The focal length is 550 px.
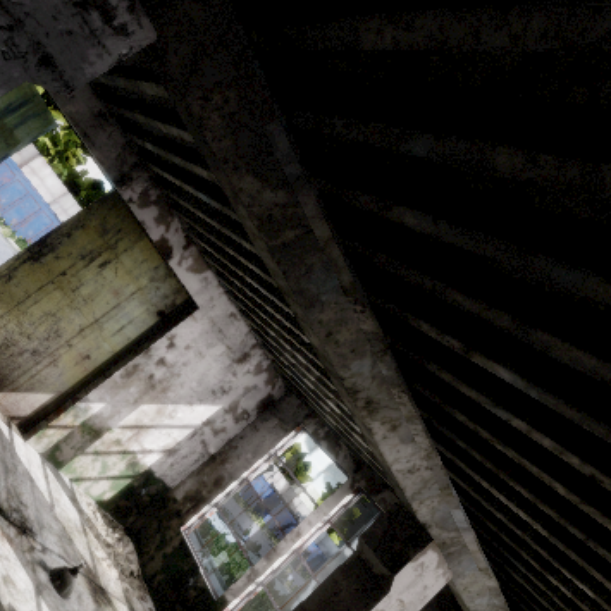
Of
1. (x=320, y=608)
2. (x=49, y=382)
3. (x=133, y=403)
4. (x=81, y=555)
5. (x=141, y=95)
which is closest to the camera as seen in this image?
(x=320, y=608)

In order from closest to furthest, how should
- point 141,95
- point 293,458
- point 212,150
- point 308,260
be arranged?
1. point 212,150
2. point 308,260
3. point 141,95
4. point 293,458

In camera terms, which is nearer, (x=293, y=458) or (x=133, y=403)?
(x=133, y=403)

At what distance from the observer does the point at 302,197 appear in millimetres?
3345

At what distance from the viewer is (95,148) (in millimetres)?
8348

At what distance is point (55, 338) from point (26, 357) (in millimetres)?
573

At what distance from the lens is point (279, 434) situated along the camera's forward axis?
1188 centimetres

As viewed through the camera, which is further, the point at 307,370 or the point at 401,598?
the point at 307,370

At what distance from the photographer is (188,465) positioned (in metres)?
11.9

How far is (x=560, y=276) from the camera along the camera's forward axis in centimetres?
236

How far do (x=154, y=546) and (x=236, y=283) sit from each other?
19.0 ft

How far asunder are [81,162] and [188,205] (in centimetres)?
3673

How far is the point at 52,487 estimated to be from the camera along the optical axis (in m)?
9.45

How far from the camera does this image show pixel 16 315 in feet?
29.5

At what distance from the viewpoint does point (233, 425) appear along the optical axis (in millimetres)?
12190

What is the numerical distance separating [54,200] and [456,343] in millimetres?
34832

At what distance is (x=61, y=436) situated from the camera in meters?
10.0

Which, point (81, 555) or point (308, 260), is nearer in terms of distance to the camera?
point (308, 260)

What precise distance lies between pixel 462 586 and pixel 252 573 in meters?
4.48

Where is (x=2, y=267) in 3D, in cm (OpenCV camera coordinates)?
(-493, -63, 857)

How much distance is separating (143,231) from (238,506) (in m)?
32.1

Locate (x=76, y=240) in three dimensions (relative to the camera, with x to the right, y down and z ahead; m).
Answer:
(-3.90, -1.13, 9.04)

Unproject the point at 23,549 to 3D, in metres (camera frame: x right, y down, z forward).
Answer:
(-3.66, 3.14, 7.15)
